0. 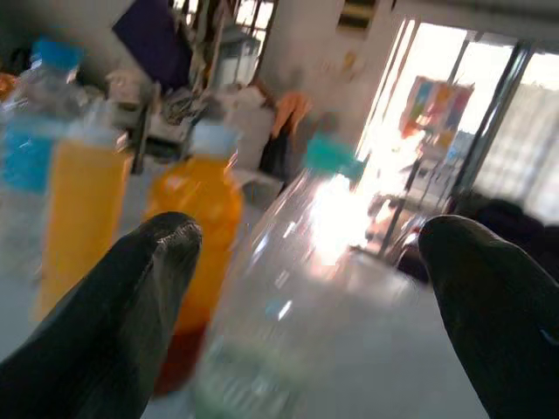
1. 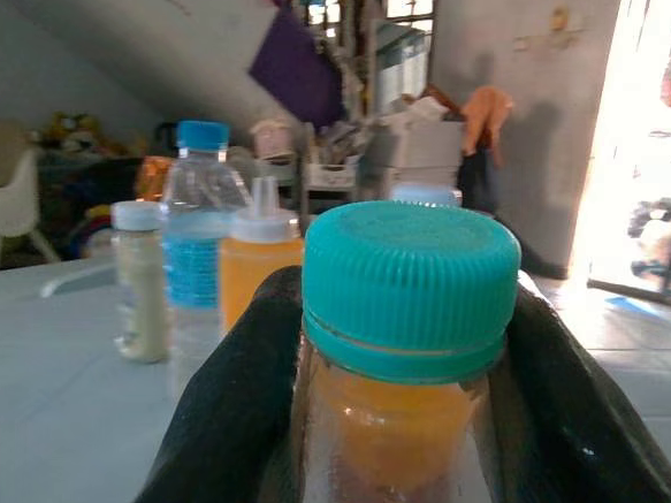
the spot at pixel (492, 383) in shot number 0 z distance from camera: 7 centimetres
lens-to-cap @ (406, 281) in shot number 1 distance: 6 centimetres
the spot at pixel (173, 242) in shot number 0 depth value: 8 centimetres
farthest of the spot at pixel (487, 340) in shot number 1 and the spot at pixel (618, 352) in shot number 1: the spot at pixel (618, 352) in shot number 1
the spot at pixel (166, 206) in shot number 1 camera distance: 32 centimetres
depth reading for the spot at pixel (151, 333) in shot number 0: 7 centimetres
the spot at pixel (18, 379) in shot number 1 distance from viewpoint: 39 centimetres
